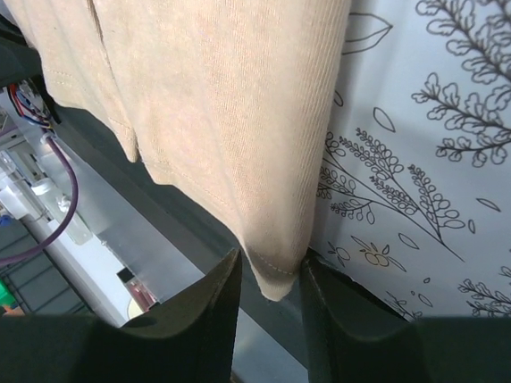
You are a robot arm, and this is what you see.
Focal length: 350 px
How far into the scene is the tan cloth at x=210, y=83, counting from the camera in m? Roughly is fine. Reply in plain English. Answer: Estimated at 0.11 metres.
I need to line up with the tan cloth. How far sideways in m? Roughly is fine. Reply in plain English. Answer: Roughly 0.02 metres left.
